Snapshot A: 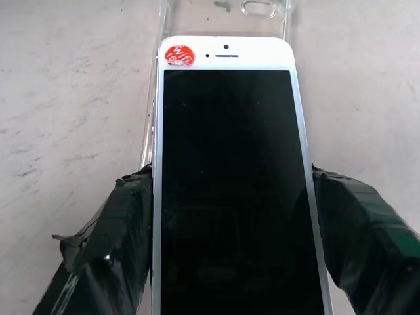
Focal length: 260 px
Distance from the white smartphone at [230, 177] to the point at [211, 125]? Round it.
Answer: 2 cm
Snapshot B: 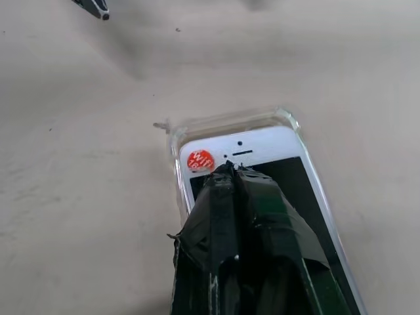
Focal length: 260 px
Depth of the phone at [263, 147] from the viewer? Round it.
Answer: 11 cm
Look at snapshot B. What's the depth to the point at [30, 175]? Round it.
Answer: 10 cm
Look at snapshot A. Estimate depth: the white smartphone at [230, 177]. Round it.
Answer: 9 cm
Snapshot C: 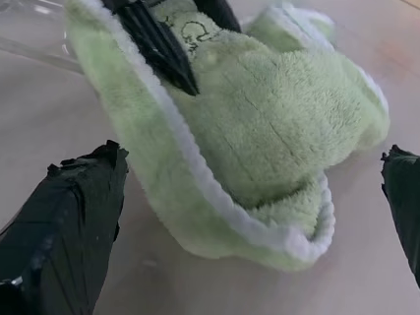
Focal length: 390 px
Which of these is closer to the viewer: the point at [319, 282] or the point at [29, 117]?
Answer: The point at [319, 282]
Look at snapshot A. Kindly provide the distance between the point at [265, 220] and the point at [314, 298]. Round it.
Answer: 3 cm
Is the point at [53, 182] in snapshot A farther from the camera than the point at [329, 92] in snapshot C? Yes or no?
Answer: No
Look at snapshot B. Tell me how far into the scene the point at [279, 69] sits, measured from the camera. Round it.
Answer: 13 cm
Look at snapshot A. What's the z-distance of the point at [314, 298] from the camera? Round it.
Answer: 8 cm
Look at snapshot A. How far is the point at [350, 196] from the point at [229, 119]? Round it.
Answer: 5 cm
